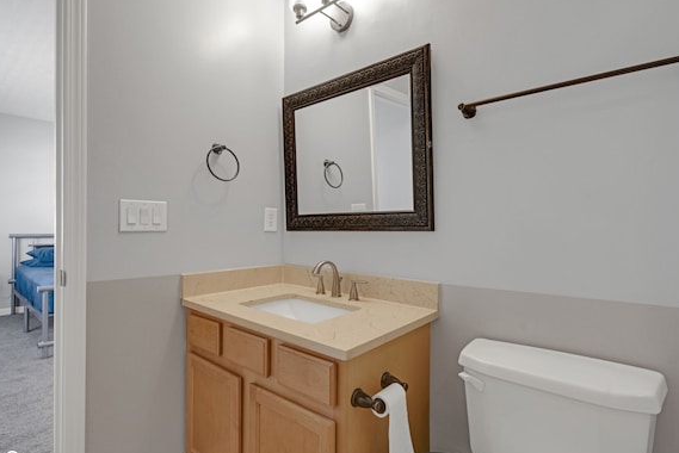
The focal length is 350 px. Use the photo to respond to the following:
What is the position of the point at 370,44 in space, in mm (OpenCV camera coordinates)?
(137, -790, 1511)

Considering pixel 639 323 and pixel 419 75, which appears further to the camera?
pixel 419 75

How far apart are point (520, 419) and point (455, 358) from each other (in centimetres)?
34

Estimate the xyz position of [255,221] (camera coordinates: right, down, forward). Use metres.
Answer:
(-0.42, -0.03, 1.78)

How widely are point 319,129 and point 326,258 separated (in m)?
0.63

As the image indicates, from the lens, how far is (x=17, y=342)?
3345 millimetres

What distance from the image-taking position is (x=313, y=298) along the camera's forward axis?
1.55m

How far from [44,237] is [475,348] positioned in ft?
17.8

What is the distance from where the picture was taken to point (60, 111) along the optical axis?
4.10 ft

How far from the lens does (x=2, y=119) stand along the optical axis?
4.38 m

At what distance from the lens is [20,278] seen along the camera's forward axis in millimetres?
3836

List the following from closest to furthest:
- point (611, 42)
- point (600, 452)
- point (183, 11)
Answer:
point (600, 452)
point (611, 42)
point (183, 11)

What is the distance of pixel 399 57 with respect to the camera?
4.52 feet

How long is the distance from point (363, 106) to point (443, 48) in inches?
15.4

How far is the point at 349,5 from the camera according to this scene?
1.58m

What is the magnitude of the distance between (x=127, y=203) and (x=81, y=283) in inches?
12.7

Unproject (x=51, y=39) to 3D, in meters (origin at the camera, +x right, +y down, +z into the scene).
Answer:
(-2.09, -1.36, 2.61)

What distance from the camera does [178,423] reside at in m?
1.52

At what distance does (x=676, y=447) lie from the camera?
0.87m

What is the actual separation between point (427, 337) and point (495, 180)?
0.62 metres

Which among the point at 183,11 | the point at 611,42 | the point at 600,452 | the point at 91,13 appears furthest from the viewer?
the point at 183,11

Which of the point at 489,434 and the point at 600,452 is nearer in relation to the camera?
the point at 600,452

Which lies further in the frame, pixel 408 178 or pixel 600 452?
pixel 408 178
